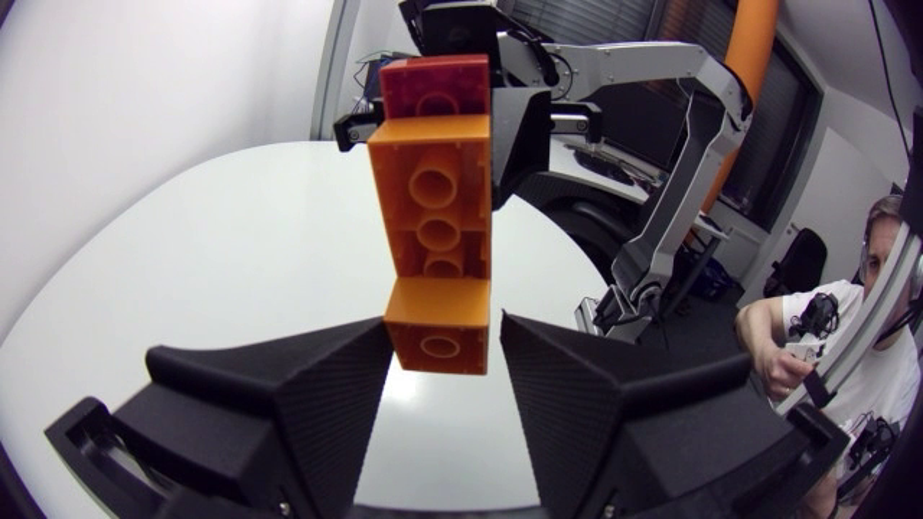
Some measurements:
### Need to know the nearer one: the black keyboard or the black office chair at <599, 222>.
black office chair

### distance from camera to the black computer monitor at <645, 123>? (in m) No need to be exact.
1.52

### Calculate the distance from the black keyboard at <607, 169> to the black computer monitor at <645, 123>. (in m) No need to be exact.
0.45

